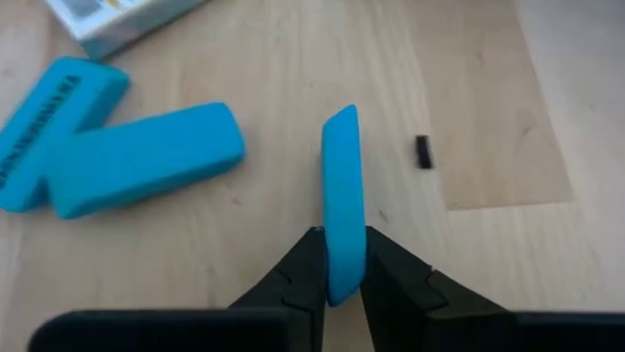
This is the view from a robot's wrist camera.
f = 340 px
Operator: Range to the spot at (306, 67) (meters)? Roughly is fine. Answer in JSON.
Robot: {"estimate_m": 0.13}
Operator: The spot at (69, 212) — depth (meters)? Roughly is fine. Answer in JSON.
Robot: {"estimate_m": 0.10}
Operator: What depth does the camera see the spot at (180, 73) at (meters)? Roughly is fine. Answer in JSON.
Robot: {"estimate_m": 0.13}
Operator: The spot at (401, 23) vs the spot at (50, 150): is the first one nearer the camera? Answer in JSON.
Robot: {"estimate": false}
Operator: How far would I have to move to get from the spot at (69, 212) to the spot at (261, 125) in a straight line (meters)? Roughly is fine. Answer in JSON.
Robot: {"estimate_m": 0.07}
Operator: Depth reading at the spot at (188, 53) (meters)? Roughly is fine. Answer in JSON.
Robot: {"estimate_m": 0.13}
